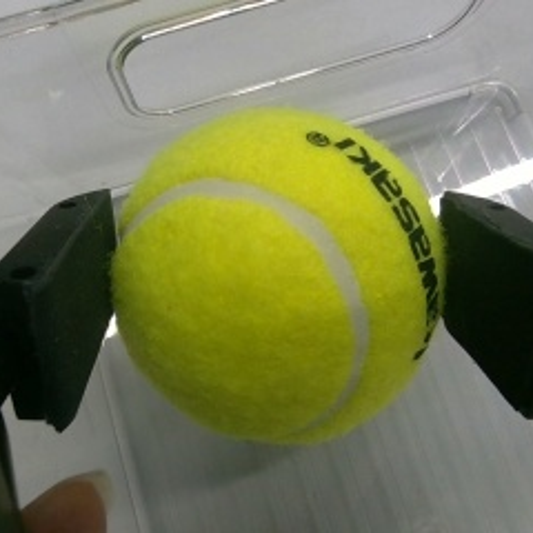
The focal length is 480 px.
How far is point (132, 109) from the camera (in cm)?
15.8
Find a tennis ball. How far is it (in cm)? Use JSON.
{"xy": [278, 267], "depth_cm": 8.2}
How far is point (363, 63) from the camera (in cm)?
15.0
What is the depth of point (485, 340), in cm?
9.1
